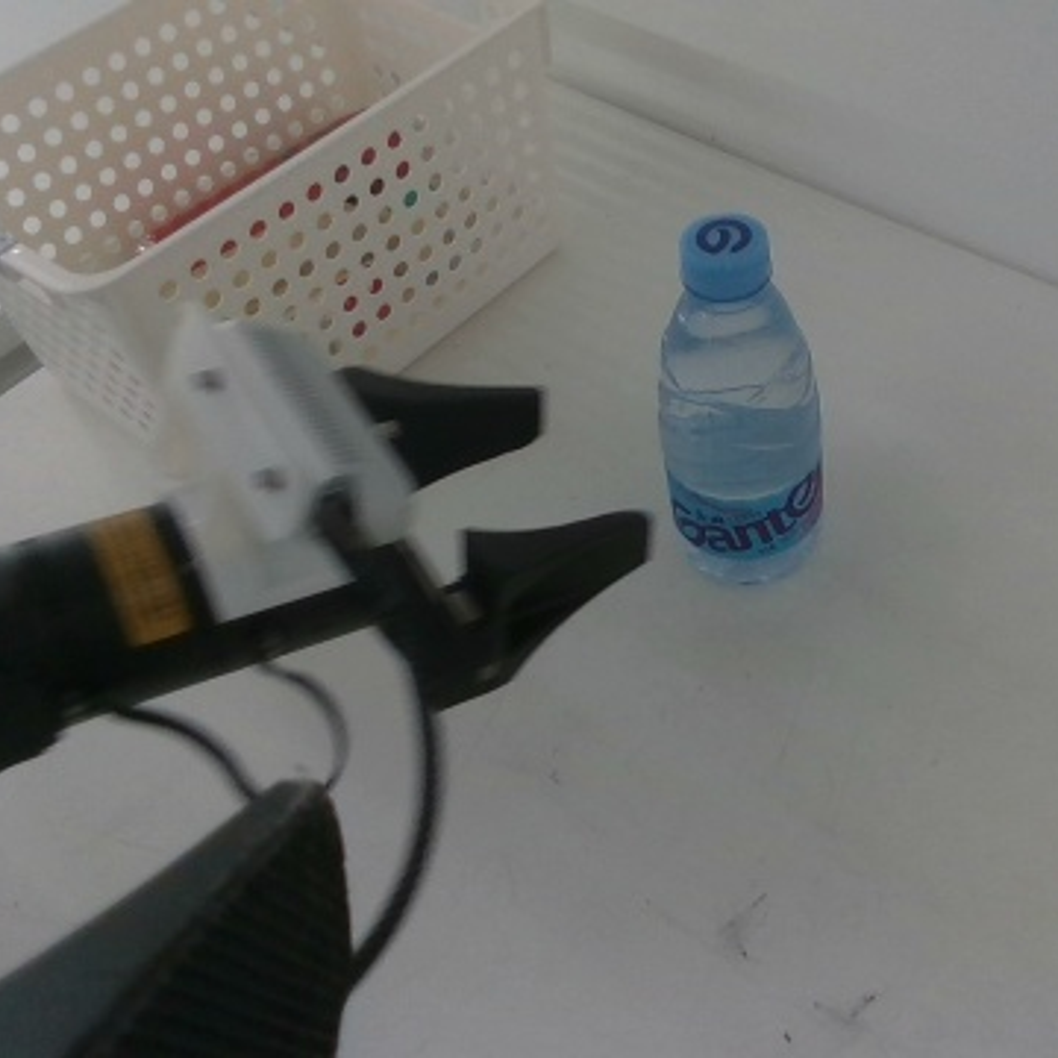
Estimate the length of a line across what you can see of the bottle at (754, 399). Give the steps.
True span: about 6.1 cm
Endpoints: (659, 399), (818, 399)
Span in pixels = 818 - 659 = 159 px
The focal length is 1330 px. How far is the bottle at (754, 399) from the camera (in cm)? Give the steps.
Depth = focal length * true span / span in pixels = 1330 * 6.1 / 159 = 51.0 cm
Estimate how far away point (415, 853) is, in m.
0.502
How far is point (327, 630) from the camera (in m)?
0.401
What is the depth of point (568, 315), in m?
0.691
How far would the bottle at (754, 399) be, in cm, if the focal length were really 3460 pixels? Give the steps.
Depth = focal length * true span / span in pixels = 3460 * 6.1 / 159 = 132.7 cm
